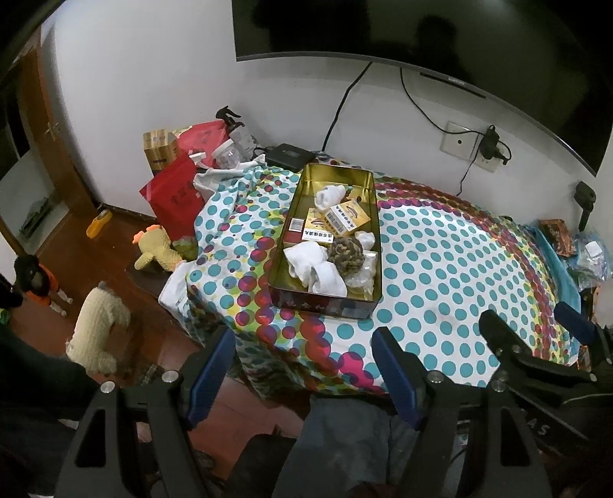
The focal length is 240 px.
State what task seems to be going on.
Sorting or picking up items on a table

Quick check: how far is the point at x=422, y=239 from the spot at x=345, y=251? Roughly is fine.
0.23 m.

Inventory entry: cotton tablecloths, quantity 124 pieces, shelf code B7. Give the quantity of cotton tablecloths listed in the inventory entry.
The listed quantity is 124 pieces.

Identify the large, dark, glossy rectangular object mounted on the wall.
It is a flat-screen television.

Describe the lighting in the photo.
Indoor light, with dim lower corners

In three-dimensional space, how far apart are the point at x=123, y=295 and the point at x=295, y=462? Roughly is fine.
1.23 m.

